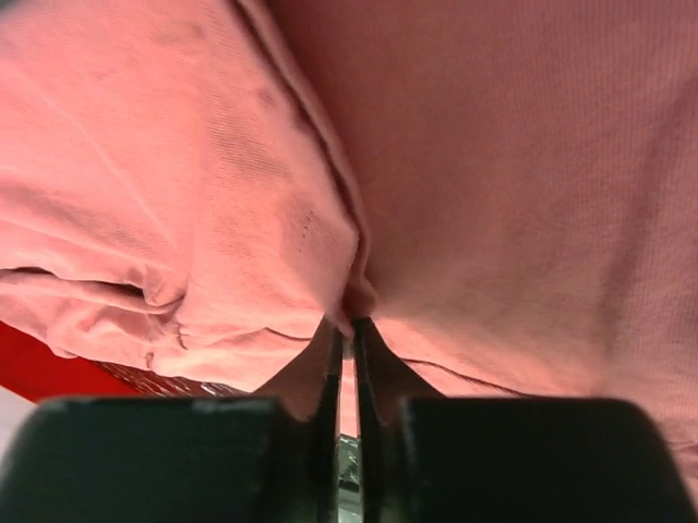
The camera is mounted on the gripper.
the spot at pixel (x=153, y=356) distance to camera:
293 mm.
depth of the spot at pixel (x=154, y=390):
559 mm.
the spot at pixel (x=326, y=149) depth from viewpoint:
97 mm.
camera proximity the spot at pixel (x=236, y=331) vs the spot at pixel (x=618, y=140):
The spot at pixel (x=618, y=140).
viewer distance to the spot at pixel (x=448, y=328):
124 mm.
